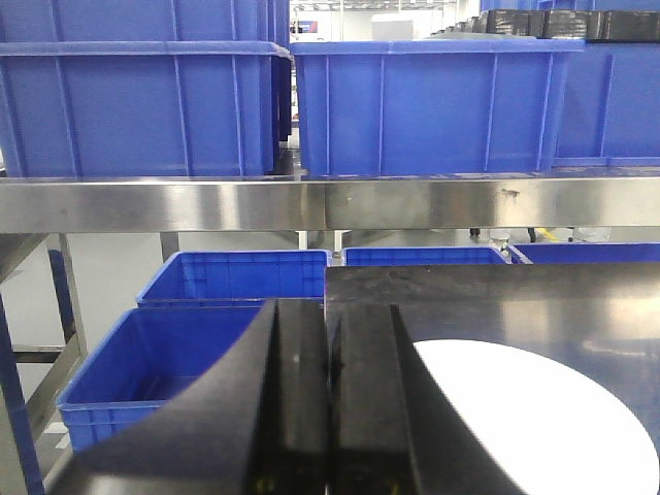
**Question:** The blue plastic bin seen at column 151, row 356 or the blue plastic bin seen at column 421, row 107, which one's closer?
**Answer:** blue plastic bin seen at column 421, row 107

